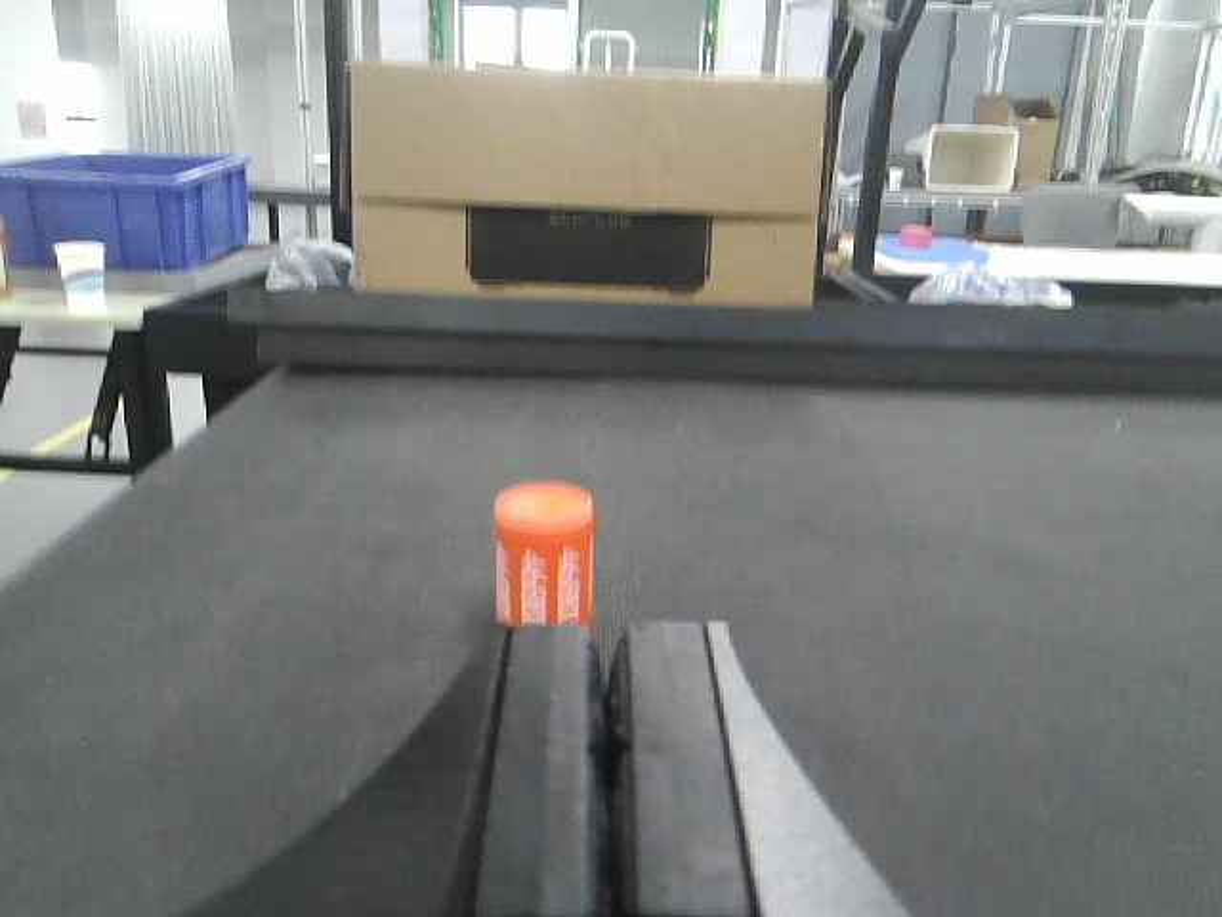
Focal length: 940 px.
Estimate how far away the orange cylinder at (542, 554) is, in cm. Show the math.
Actual size ≈ 4.5 cm
Edges: (495, 554), (592, 554)
Apparent size = 592 − 495 = 97 px
Depth = focal length × actual size / apparent size = 940 × 4.5 / 97 = 43.6 cm
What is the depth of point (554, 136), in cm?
88.2
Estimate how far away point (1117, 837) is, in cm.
34.0
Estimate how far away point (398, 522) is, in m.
0.592
